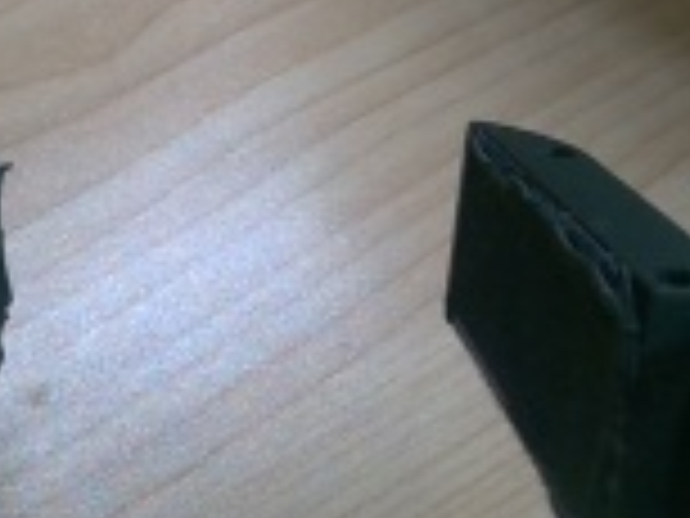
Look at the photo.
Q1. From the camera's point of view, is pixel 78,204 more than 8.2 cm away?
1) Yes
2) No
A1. 1

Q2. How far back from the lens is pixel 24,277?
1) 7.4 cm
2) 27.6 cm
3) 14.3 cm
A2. 3

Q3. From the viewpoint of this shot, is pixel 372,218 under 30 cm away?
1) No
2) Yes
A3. 2

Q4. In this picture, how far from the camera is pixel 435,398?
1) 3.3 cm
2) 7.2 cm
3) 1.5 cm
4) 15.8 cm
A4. 4

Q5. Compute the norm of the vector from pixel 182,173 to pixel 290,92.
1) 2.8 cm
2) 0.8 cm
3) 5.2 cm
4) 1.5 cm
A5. 1

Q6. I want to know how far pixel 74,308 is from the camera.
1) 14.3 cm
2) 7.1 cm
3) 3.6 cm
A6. 1

